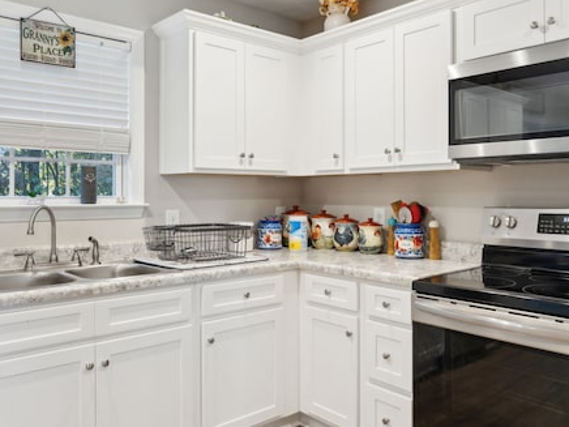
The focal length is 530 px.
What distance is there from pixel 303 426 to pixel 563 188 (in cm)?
178

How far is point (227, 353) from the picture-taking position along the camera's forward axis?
2.52 m

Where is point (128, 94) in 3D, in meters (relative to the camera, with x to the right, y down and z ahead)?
(-0.85, -0.65, 2.88)

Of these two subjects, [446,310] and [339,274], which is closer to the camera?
[446,310]

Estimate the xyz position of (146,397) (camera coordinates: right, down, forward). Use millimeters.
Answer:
(-576, 769, 2250)

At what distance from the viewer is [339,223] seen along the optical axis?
3.20 meters

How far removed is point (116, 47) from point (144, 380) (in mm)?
1715

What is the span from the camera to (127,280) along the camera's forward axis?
7.17ft

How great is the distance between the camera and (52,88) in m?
2.63

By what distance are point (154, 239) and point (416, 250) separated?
1.40 m

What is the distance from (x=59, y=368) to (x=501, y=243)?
1998mm

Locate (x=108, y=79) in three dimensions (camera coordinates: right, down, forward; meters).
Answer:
(-0.93, -0.71, 2.81)

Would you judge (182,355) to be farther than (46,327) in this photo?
Yes

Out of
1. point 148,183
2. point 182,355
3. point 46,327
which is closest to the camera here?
point 46,327

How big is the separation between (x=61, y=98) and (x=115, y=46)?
1.36 feet

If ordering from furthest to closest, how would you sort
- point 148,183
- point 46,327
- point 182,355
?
point 148,183 > point 182,355 > point 46,327

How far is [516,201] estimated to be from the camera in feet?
8.46

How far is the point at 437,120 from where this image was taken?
101 inches

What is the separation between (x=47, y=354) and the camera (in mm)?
1982

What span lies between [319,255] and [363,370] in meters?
0.74

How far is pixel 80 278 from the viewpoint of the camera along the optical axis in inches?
91.7

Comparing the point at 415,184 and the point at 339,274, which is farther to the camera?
the point at 415,184

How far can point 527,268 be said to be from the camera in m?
2.42
